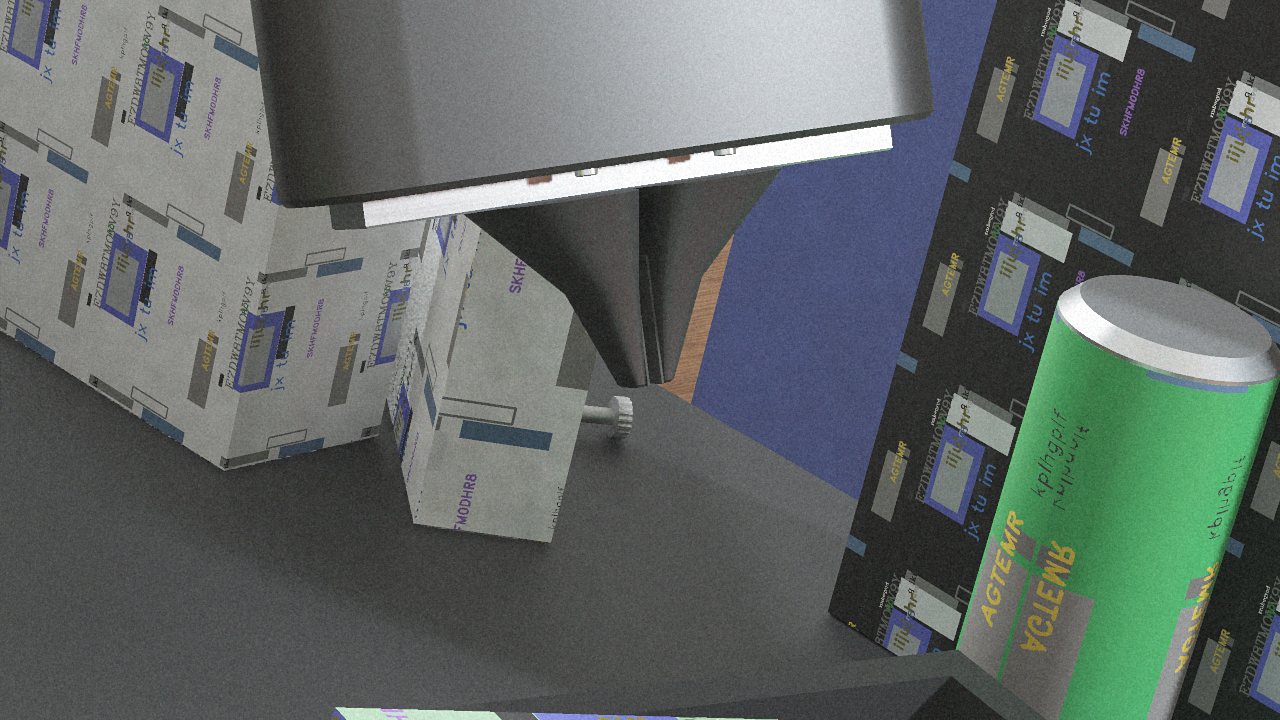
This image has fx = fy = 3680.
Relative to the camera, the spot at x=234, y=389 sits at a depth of 37.6 in.
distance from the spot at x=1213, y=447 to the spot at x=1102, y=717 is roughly 2.8 in
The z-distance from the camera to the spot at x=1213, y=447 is 32.4 in.
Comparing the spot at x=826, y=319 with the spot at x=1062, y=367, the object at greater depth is the spot at x=826, y=319.
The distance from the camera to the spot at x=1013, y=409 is 36.1 in.
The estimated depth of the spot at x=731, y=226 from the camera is 31.1 in.
